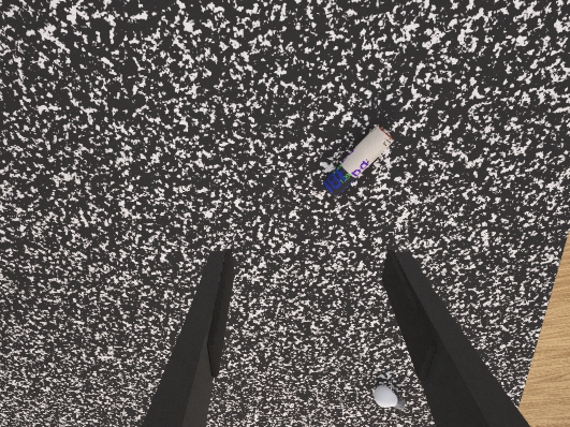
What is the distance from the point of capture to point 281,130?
8.62 inches

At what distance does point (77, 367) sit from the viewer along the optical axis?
349 mm

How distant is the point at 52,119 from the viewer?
8.26 inches

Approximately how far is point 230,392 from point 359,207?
0.260 m

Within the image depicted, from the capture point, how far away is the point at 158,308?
30.5 cm

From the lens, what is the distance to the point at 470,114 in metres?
0.218

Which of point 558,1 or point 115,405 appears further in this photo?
point 115,405

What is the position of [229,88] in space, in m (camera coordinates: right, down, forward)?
(-0.034, -0.075, 0.204)

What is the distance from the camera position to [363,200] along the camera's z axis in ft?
0.818

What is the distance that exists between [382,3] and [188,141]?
137mm

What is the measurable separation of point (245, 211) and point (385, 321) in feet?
0.558

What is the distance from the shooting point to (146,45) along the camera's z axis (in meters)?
0.189

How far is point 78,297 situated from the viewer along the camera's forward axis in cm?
29.5

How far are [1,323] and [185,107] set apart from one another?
11.03 inches

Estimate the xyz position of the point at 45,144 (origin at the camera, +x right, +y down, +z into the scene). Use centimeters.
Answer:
(-15.7, -4.6, 21.8)
